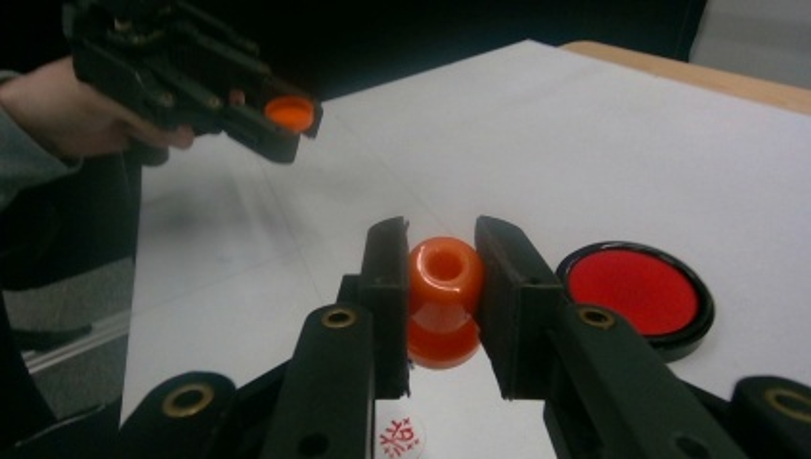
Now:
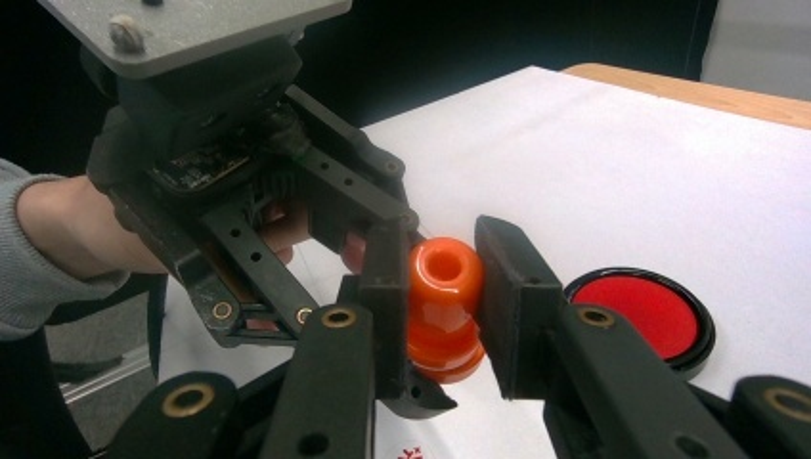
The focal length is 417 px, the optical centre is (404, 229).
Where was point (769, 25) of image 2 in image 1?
[758, 18]
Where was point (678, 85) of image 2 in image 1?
[674, 66]
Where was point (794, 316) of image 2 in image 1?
[792, 295]
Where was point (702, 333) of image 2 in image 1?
[702, 310]
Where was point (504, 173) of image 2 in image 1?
[499, 144]
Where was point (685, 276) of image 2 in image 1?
[684, 252]
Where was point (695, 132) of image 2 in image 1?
[693, 112]
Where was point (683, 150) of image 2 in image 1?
[682, 128]
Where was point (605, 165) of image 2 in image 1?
[603, 140]
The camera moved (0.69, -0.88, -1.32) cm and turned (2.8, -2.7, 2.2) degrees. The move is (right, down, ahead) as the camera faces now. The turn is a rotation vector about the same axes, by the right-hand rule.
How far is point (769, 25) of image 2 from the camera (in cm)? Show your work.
In image 1: (758, 18)
Lens distortion: small
With the camera's turn undone = (758, 18) rotated by (-2.8, 2.7, -2.2) degrees = (776, 21)
Shift in x = 776 − 769 = 7 px, too small to triangulate
Estimated depth ≈ 131.1 cm
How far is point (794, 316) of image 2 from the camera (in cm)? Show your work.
In image 1: (792, 295)
Lens distortion: small
With the camera's turn undone = (792, 295) rotated by (-2.8, 2.7, -2.2) degrees = (837, 303)
Shift in x = 837 − 794 = 43 px
Pixels from centre = 837 − 404 = 433 px
Depth = (focal length × move right − pixels from centre × move ahead) / shift = (417 × 0.69 − 433 × (-1.32)) / 43 = (287.73 − (-571.56)) / 43 = 859.29 / 43 = 20.0 cm
